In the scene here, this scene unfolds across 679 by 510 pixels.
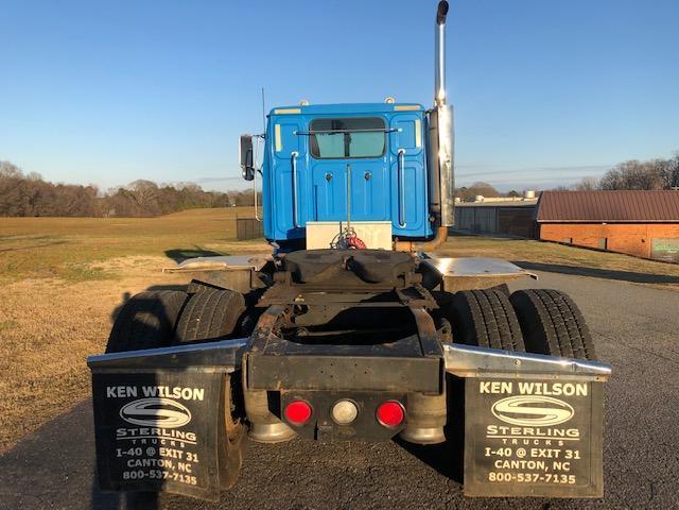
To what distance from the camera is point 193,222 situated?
6031cm

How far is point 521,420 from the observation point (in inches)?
104

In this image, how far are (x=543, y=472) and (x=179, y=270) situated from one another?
313cm

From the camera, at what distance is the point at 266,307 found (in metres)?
3.58

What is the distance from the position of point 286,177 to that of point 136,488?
3.65 metres

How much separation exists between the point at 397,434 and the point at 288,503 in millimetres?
863

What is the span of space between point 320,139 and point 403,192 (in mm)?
1076

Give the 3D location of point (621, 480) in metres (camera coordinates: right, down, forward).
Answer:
(1.75, 1.40, 3.23)

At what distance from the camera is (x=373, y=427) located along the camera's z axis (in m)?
2.60

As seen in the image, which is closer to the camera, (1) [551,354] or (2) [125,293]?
(1) [551,354]

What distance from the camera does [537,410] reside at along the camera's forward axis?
2627mm

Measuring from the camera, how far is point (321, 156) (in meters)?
5.70

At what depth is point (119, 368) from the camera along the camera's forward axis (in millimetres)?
2672

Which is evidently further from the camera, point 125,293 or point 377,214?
point 125,293

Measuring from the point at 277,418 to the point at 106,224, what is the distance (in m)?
56.9

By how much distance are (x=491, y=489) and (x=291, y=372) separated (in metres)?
1.24

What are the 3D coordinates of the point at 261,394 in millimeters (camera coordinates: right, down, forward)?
(-408, 730, 2725)

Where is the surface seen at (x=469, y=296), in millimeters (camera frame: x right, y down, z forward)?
(888, 286, 3561)

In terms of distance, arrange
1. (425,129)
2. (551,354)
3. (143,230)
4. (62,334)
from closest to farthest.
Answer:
(551,354) → (425,129) → (62,334) → (143,230)

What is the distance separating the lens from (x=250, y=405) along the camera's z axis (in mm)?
2734

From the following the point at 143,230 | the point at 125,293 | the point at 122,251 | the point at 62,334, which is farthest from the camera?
the point at 143,230

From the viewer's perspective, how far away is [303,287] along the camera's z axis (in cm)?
387

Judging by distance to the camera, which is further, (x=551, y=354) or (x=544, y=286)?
(x=544, y=286)
